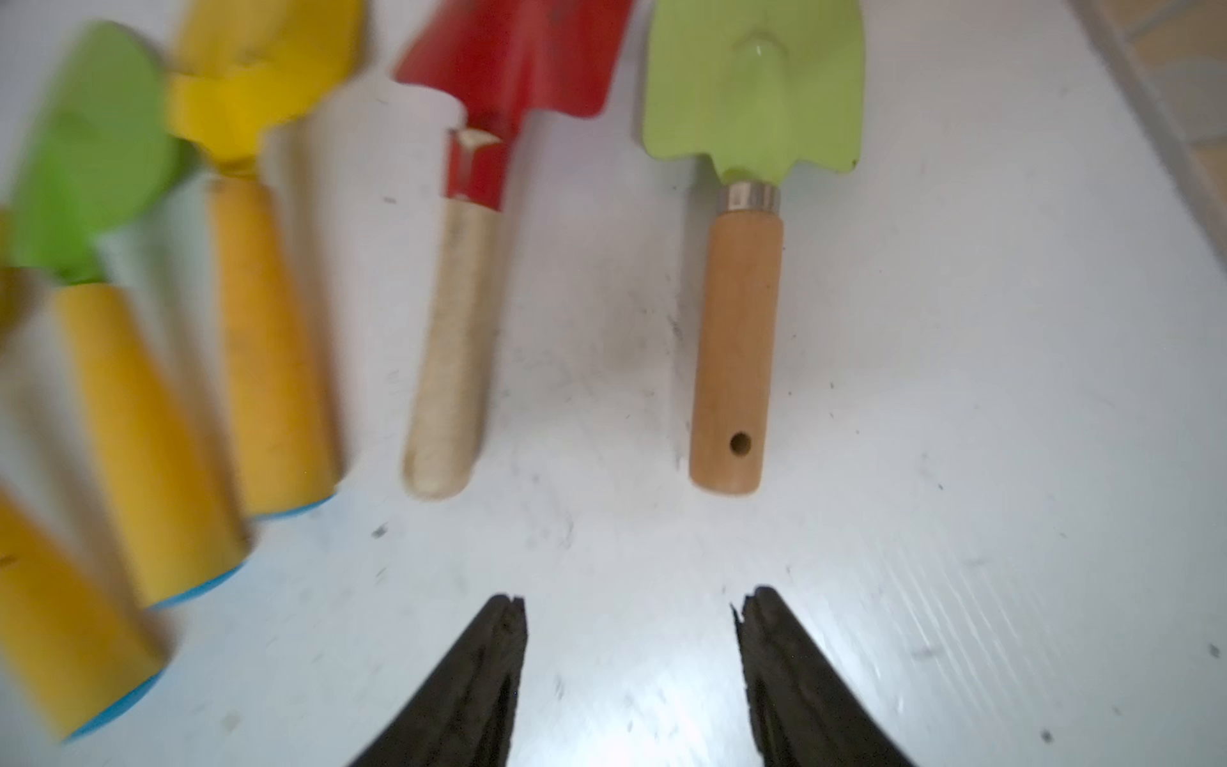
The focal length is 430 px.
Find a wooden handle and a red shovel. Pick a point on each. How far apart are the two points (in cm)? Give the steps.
Wooden handle: at (748, 232), depth ≈ 13.1 cm
Red shovel: at (517, 57), depth ≈ 13.3 cm
Difference across the image ≈ 8.7 cm
Depth difference = 13.3 - 13.1 = 0.2 cm
Total distance = √(difference across the image² + depth difference²) = √(8.7² + 0.2²) = 8.7 cm
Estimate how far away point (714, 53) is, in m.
0.141
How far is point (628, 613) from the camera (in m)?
0.150
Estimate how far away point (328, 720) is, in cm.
15.6
